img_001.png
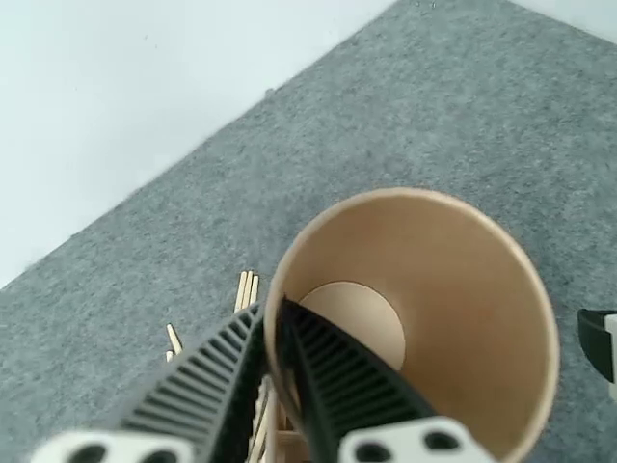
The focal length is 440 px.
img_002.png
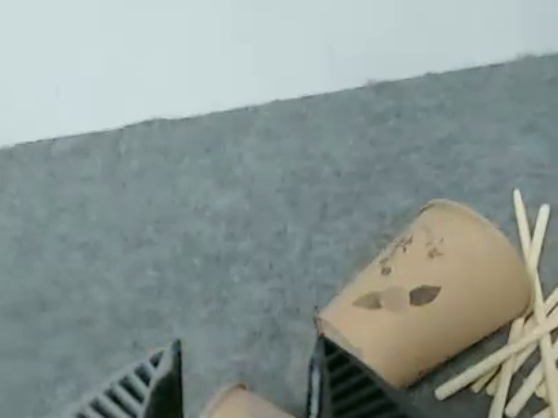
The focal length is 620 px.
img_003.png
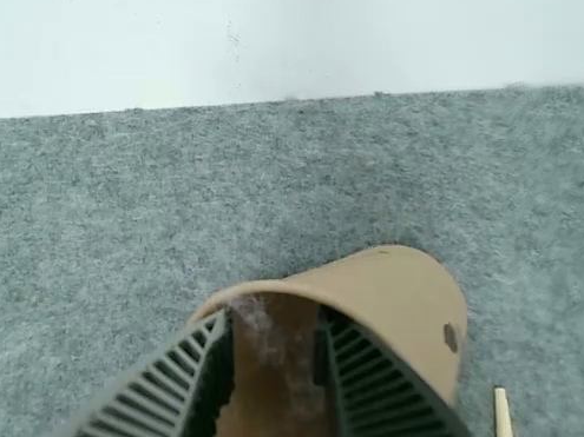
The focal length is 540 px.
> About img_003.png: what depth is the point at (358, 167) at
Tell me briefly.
Its depth is about 22.6 cm.
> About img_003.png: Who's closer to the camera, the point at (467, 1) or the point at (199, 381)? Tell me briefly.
It looks like the point at (199, 381) is nearer.
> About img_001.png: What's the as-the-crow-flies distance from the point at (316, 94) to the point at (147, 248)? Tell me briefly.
About 21.0 cm.
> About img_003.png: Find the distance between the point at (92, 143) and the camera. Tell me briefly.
22.4 cm.
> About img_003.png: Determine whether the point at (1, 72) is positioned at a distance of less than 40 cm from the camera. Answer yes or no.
yes
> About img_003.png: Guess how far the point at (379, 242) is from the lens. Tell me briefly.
The depth is 22.4 cm.
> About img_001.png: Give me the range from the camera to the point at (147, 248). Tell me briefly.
Roughly 36.4 cm.
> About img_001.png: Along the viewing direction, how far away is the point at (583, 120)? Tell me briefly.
That's 39.6 cm.
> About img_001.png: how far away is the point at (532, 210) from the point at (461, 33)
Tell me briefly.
Roughly 19.7 cm.
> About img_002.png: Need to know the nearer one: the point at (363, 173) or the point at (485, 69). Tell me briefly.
The point at (363, 173) is in front.
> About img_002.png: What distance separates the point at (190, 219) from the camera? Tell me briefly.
The point at (190, 219) sits about 38.5 cm away.
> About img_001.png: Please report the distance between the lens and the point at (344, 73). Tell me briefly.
That's 42.5 cm.
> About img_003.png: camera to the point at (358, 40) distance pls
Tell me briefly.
I'd estimate 23.0 cm.
